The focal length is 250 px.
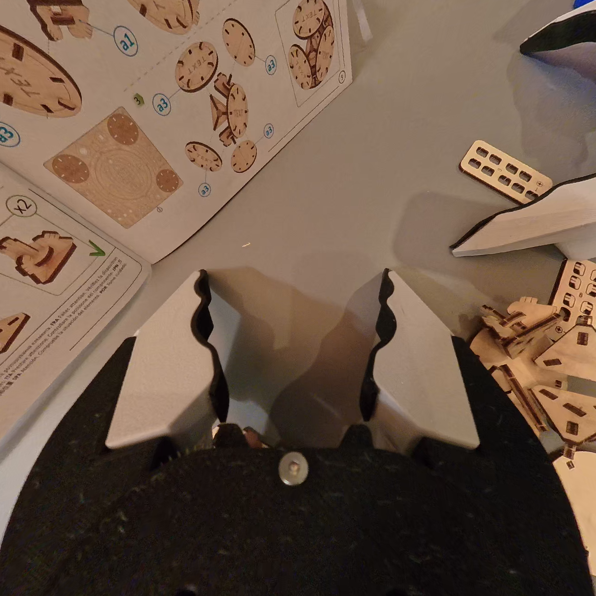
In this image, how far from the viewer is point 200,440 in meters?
0.069

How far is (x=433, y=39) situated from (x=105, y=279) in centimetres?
26.7

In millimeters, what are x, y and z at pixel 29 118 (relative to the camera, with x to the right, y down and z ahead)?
(-90, -60, 84)

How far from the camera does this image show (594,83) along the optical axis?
172 mm

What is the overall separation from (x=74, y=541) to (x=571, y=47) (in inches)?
13.62

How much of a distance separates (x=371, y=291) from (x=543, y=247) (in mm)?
109

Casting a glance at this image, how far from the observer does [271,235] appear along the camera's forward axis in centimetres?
15.3

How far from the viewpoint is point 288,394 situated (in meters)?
0.137

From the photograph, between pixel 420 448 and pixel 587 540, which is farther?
pixel 587 540

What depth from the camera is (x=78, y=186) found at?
0.102 m

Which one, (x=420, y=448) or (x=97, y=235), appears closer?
(x=420, y=448)

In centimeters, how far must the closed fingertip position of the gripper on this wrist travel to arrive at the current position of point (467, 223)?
10.9

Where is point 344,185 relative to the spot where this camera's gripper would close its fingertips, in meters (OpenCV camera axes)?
(0.029, -0.057, 0.007)

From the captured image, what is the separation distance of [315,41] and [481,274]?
0.536 ft

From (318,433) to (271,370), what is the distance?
4.1cm

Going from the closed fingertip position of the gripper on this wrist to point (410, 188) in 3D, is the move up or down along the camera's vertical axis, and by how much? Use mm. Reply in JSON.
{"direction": "up", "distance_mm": 55}

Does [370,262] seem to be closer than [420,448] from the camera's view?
No

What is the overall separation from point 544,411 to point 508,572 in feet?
0.379

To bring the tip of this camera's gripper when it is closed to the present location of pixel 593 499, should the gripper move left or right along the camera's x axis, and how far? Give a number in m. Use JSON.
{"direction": "right", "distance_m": 0.145}

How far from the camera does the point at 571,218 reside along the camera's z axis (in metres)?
0.109

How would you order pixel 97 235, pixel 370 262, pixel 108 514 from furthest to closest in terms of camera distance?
pixel 370 262 > pixel 97 235 > pixel 108 514

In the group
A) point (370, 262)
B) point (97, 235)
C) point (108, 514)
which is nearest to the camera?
point (108, 514)

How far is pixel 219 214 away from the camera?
0.156 metres

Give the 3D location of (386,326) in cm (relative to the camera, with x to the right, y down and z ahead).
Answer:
(3.7, 1.2, 10.6)

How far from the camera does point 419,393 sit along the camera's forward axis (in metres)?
0.069

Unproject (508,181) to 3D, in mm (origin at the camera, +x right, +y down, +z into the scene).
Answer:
(133, -74, 158)

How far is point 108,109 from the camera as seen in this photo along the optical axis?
97mm
